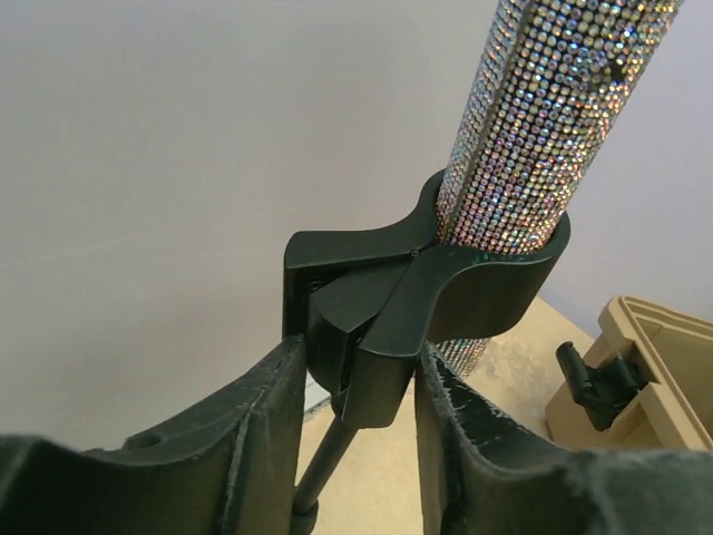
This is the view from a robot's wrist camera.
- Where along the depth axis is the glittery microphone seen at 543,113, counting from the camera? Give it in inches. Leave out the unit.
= 4.0
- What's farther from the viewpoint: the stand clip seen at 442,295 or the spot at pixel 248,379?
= stand clip seen at 442,295
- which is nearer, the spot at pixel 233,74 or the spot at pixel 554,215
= spot at pixel 554,215
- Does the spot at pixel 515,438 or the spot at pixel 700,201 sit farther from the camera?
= spot at pixel 700,201
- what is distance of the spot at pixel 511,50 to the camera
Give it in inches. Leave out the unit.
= 3.8
